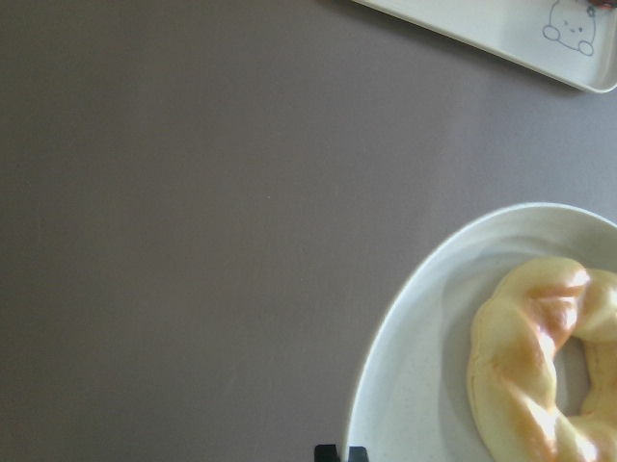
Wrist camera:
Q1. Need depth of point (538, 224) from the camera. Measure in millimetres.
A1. 196 millimetres.

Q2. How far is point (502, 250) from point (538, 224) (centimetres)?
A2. 2.1 centimetres.

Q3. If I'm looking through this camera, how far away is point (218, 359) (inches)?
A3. 12.8 inches.

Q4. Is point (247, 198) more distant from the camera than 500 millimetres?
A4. No.

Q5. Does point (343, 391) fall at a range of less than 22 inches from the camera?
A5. Yes.

